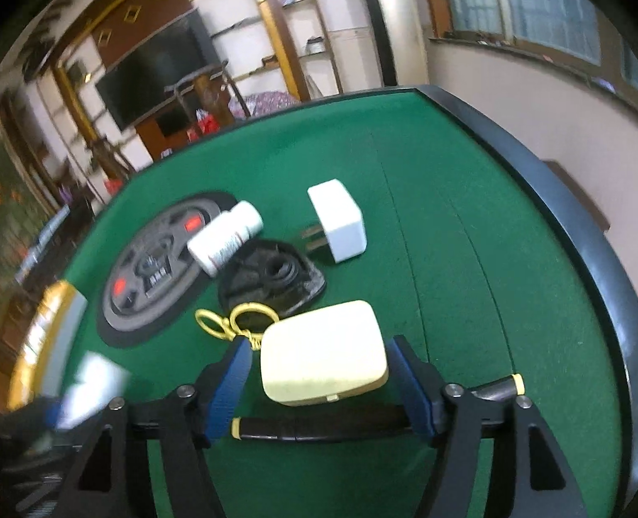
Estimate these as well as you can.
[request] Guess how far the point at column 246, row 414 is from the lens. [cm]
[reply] about 12.1 cm
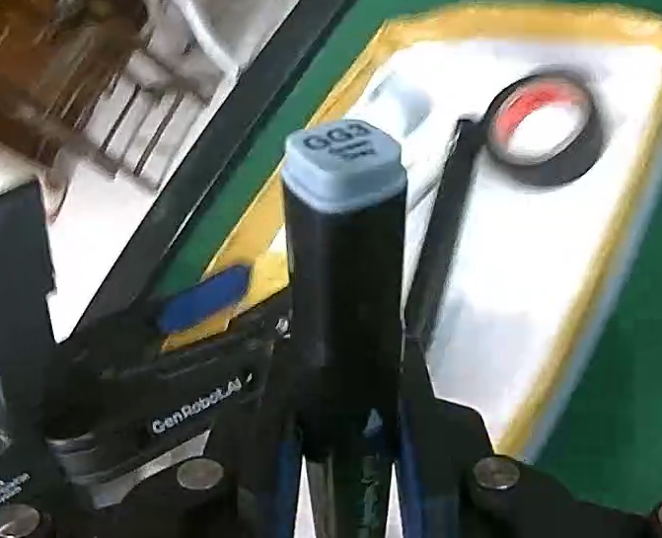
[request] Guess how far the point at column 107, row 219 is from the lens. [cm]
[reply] about 214.6 cm
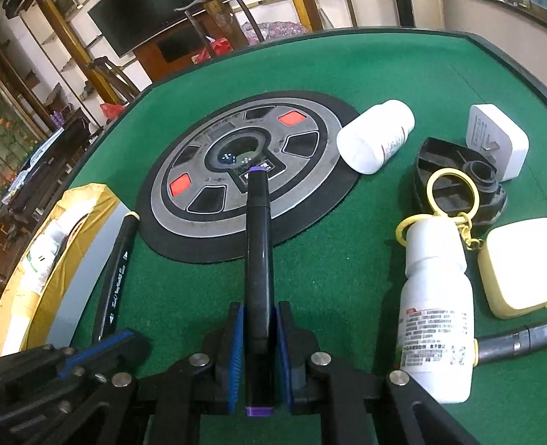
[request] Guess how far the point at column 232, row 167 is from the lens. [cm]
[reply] about 22.2 cm
